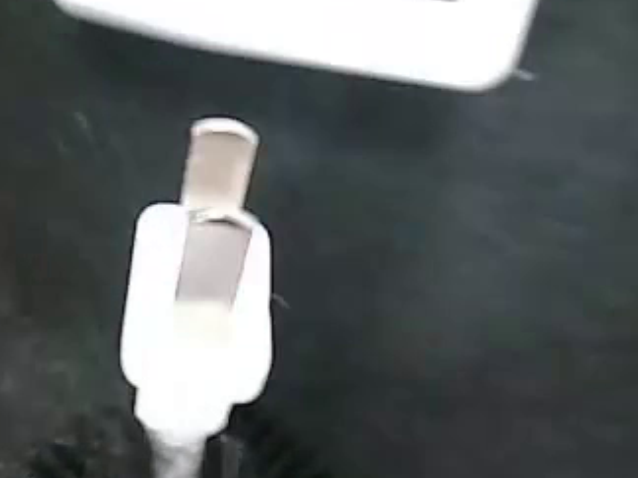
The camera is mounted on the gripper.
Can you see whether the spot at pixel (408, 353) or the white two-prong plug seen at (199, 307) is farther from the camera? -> The spot at pixel (408, 353).
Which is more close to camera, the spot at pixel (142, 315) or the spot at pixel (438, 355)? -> The spot at pixel (142, 315).
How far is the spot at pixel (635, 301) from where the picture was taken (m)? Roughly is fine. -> 0.13 meters.
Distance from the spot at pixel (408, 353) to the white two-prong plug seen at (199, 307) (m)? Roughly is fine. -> 0.04 meters.
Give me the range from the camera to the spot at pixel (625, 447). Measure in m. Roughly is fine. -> 0.14 meters.
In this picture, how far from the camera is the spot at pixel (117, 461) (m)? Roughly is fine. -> 0.11 meters.
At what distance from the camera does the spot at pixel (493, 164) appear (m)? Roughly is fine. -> 0.12 meters.
